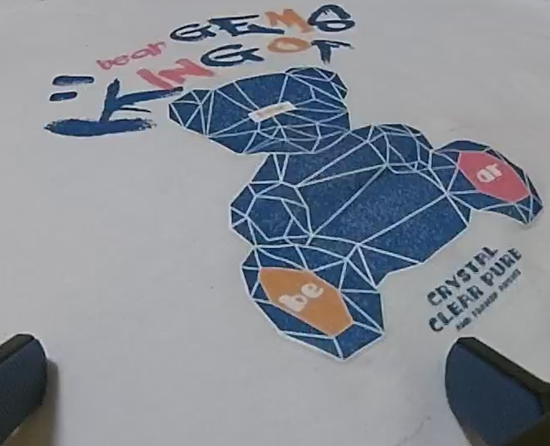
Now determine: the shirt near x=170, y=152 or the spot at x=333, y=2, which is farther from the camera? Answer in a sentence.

Of the shirt near x=170, y=152 and the spot at x=333, y=2, the one sitting further away is the spot at x=333, y=2.

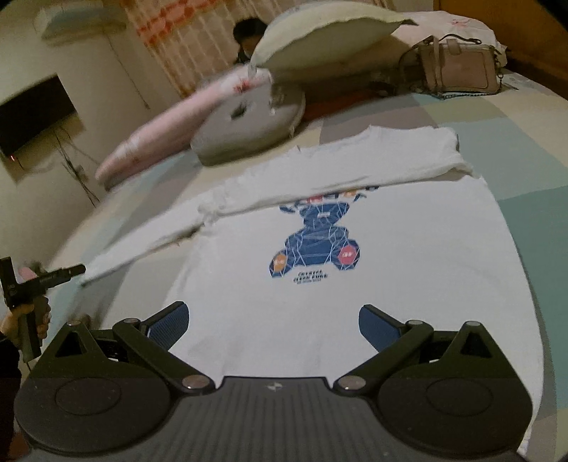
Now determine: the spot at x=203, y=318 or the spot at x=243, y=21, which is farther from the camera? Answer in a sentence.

Of the spot at x=203, y=318 and the spot at x=243, y=21, the one sitting further away is the spot at x=243, y=21.

